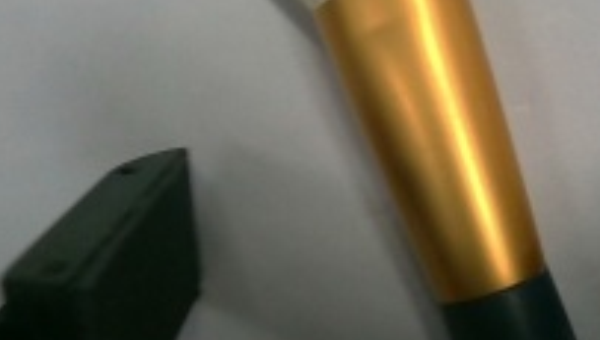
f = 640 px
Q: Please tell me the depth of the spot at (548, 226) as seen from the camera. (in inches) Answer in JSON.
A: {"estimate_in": 3.9}
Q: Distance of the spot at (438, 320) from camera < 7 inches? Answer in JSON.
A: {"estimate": true}
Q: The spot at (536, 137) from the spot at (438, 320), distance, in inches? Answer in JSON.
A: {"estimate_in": 1.3}
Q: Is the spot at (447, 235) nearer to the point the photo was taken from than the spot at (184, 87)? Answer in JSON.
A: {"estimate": true}
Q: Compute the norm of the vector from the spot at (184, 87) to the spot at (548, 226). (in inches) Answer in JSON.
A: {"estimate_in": 2.5}
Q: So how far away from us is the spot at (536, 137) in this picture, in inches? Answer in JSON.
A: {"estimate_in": 3.9}
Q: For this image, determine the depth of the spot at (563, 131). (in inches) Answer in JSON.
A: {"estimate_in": 3.9}
